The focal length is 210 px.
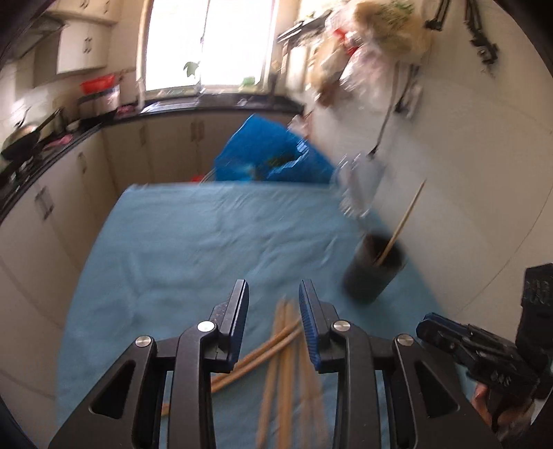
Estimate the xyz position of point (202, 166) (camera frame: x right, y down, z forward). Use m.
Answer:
(-0.521, -0.467, 1.411)

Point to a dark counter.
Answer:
[69, 138]

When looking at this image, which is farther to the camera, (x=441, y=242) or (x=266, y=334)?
(x=441, y=242)

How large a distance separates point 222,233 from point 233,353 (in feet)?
1.167

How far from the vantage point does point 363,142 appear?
0.739 meters

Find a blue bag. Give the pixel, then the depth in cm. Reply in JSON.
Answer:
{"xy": [273, 155], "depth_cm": 81.1}

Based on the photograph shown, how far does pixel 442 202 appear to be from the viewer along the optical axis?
42.6 centimetres

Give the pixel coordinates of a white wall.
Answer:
[467, 155]

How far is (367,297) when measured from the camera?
12.40 inches

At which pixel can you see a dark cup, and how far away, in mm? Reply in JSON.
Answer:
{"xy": [374, 273], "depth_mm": 277}

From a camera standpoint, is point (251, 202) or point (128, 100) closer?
point (251, 202)

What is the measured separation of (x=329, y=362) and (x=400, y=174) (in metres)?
0.671

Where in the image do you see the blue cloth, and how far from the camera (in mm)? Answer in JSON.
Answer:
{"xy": [207, 242], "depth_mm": 390}

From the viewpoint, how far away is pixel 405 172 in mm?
549

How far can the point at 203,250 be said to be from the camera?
0.372m

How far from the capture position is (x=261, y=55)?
55.19 inches

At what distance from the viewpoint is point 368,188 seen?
474mm

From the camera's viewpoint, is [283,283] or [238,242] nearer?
[283,283]

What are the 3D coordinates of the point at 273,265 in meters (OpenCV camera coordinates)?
(-0.003, 0.059, 0.372)

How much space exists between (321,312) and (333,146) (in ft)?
3.375

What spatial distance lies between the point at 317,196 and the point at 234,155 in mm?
346

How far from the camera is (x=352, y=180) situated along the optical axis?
489 mm
